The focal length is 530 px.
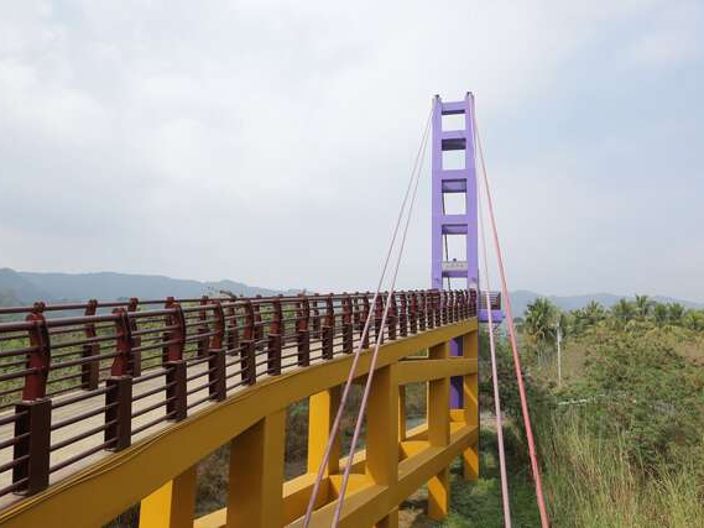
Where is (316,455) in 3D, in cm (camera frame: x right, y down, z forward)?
(-98, 523, 1445)

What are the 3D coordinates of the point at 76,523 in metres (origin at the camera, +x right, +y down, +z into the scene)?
(-2.31, 2.18, 4.40)

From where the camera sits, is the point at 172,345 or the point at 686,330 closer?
the point at 172,345

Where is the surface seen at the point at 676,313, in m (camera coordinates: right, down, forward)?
(45.24, 6.95, 75.46)

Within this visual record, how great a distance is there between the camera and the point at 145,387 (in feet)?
28.0

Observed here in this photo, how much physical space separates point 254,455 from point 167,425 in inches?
106

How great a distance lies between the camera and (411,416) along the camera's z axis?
131 ft

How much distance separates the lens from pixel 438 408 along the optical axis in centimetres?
1932

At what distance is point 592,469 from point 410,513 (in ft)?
23.3

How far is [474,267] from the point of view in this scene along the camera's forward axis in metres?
28.6

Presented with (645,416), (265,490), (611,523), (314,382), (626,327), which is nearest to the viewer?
(265,490)

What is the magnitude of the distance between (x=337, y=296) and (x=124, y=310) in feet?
24.1

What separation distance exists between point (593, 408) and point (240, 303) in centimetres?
2260

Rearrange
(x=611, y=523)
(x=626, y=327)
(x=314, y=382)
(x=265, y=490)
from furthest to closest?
(x=626, y=327) → (x=611, y=523) → (x=314, y=382) → (x=265, y=490)

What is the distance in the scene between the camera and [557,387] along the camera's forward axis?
1400 inches

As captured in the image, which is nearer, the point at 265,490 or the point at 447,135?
the point at 265,490

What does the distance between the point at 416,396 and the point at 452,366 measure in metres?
23.6

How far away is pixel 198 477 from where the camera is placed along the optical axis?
22.0 m

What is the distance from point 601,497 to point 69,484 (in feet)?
52.9

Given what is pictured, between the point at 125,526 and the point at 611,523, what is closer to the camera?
the point at 611,523

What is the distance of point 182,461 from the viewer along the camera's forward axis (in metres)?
6.24

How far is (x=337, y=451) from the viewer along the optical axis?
16.5 meters

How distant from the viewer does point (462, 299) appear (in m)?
25.3
